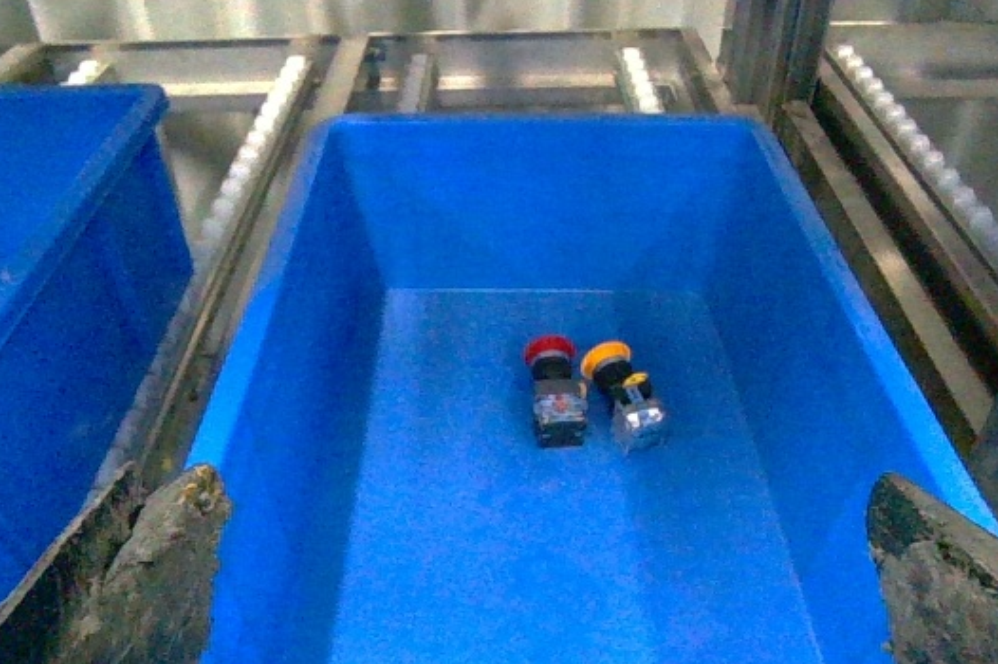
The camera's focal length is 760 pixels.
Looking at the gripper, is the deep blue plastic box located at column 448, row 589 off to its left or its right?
left
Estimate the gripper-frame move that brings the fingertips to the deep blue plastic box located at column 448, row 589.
left 2.9 centimetres / down 30.8 centimetres / forward 24.7 centimetres
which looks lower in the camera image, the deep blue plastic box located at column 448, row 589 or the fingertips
the deep blue plastic box located at column 448, row 589
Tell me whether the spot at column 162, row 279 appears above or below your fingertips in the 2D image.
above
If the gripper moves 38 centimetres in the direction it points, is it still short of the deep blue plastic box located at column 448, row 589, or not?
no
